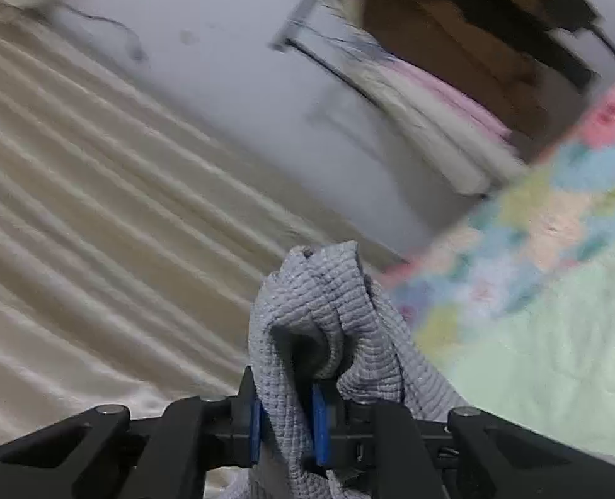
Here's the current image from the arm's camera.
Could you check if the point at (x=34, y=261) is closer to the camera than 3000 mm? yes
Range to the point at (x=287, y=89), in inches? Its depth is about 58.3 in.
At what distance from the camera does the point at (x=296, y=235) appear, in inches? About 65.4 in.
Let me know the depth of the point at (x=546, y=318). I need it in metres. About 0.546 m.
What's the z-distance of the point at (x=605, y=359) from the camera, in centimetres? Roughly 41.3 cm from the viewpoint.
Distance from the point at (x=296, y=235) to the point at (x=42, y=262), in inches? Roughly 33.8 in.
